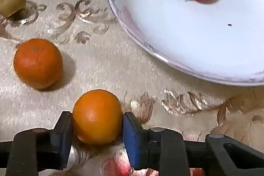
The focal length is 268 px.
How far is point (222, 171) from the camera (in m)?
0.066
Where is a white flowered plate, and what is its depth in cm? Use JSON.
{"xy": [243, 45], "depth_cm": 19.3}
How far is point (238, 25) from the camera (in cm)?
20.5
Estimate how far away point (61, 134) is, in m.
0.105
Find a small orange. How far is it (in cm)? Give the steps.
Position in the image: (97, 116)
Edges: (97, 89), (97, 146)
Size in pixels = 146 - 89 = 57 px
Real size ≈ 2.9 cm
Distance = focal length · real size / size in pixels = 268 · 2.9 / 57 = 13.6 cm
